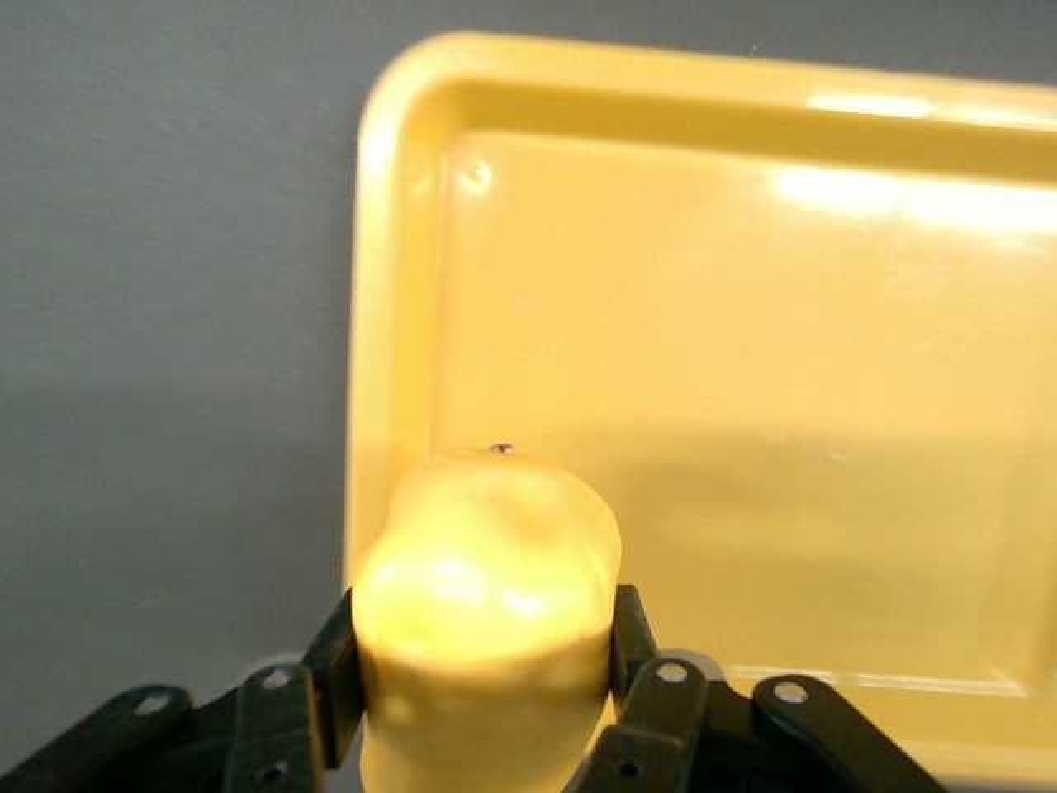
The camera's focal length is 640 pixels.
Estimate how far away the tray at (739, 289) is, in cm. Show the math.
Actual size: about 22.8 cm
Edges: (695, 649), (735, 60)
Size in pixels = sqrt((735 - 695)^2 + (649 - 60)^2) = 590 px
Depth = focal length * actual size / size in pixels = 640 * 22.8 / 590 = 24.7 cm
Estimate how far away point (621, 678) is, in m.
0.125
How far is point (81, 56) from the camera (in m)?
0.235
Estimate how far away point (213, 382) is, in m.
0.257
